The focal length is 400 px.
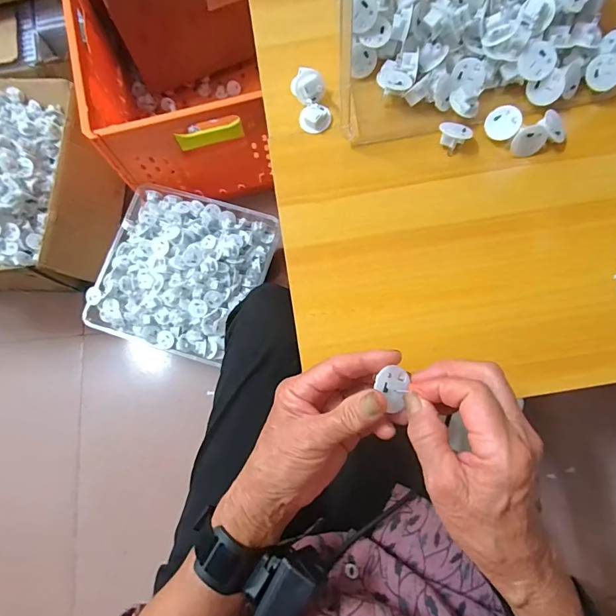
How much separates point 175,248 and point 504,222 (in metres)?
0.567

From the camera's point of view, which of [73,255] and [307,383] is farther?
[73,255]

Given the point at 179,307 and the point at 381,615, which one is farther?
the point at 179,307

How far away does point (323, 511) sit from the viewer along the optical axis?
0.433 metres

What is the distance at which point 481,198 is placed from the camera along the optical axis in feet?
1.331

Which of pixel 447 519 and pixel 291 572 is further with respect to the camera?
pixel 291 572

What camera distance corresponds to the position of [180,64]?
3.077 ft

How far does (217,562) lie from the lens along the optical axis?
0.286 m

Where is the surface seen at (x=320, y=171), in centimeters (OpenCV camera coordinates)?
(1.3, -14.0, 41.7)

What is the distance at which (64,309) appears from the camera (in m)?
1.076

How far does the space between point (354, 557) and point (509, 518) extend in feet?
0.620

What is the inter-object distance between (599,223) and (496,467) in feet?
0.983

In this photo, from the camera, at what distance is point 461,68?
1.351ft

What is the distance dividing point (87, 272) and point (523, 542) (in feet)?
2.965

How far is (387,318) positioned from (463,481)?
16.6cm

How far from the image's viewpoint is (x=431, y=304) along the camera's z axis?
383mm

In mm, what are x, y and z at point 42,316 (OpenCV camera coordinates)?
(-688, 21, 1049)

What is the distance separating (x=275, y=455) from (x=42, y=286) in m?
0.790

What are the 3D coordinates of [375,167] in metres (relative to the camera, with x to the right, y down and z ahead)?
(0.070, -0.145, 0.417)

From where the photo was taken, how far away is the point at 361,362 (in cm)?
29.2

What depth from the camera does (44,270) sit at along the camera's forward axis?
788mm

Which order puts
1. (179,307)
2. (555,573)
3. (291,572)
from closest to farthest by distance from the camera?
(555,573) < (291,572) < (179,307)

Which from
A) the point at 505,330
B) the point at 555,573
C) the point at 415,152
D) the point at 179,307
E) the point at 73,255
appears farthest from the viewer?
the point at 73,255
